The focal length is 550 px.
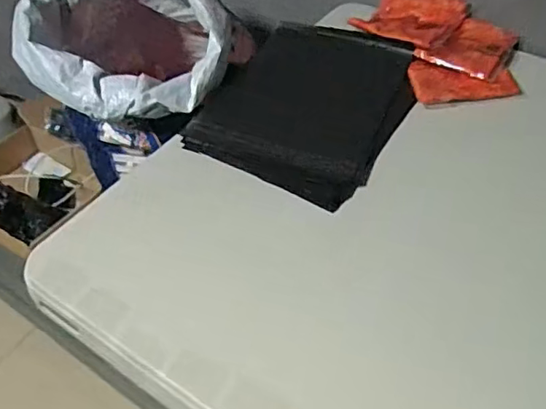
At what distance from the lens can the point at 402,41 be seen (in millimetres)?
691

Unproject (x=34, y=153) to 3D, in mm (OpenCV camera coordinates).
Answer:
(-489, -106, 1173)

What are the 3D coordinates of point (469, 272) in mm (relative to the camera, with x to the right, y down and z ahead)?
(195, 68, 529)

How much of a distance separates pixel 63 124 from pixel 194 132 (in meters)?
0.589

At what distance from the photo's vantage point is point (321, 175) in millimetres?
574

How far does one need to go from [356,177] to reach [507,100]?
22.4 cm

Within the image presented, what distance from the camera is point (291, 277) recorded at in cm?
53.6

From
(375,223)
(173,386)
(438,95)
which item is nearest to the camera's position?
(173,386)

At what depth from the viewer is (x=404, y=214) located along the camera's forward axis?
55.9 cm

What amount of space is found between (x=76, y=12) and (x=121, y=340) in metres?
0.549

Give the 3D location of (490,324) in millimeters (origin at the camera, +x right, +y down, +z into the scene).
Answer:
(206, 114, 502)

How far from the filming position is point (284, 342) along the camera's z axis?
505mm

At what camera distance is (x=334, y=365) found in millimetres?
505

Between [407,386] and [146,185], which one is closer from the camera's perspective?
[407,386]

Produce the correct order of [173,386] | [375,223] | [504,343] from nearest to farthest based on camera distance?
[173,386] → [504,343] → [375,223]

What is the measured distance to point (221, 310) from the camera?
20.15 inches

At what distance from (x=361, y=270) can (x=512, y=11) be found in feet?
1.372

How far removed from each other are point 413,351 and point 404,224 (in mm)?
128

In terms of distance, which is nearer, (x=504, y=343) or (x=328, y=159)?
(x=504, y=343)

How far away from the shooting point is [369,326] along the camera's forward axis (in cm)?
52.3

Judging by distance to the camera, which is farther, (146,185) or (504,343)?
(146,185)

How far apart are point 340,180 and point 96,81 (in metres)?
0.302

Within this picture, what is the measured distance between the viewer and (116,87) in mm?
645
